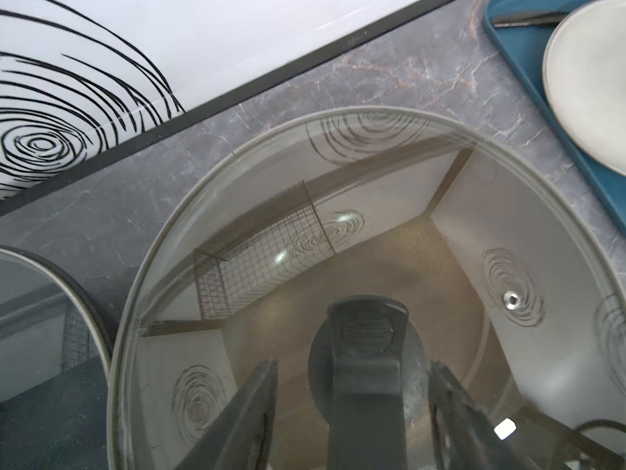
Q1. State whether the lid at x=36, y=415 appears left or right of the gripper.
A1. Left.

Q2. Is the gripper going to be short of the lid at x=36, y=415 even after moving 0.07 meters in the direction it points? True or false?
A2. True.

Q3. In the wrist cam, what up/down offset separates the end effector's pointing axis from the lid at x=36, y=415? Roughly is fine.
A3. Down by 0.19 meters.

